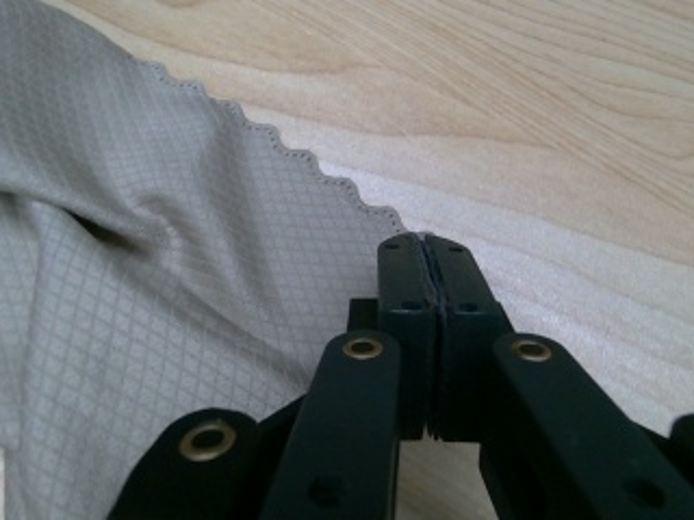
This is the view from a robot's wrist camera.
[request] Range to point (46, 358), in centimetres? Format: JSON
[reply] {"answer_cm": 9.0}
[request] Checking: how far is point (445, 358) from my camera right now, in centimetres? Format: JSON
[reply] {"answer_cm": 7.4}
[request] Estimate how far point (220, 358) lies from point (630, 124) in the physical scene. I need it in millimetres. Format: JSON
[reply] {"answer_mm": 125}
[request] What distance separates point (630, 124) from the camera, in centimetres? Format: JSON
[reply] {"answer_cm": 12.9}
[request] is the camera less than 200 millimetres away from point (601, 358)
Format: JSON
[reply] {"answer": true}
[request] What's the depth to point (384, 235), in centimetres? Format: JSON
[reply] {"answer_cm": 10.2}
